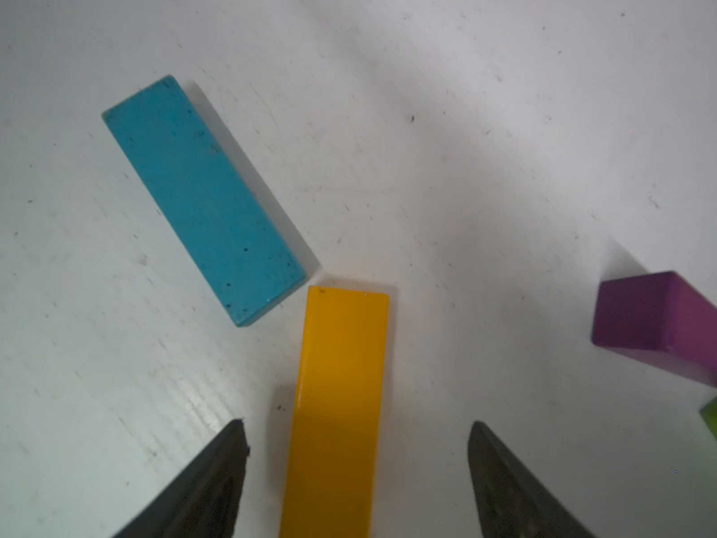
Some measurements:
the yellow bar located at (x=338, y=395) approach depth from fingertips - 1 centimeter
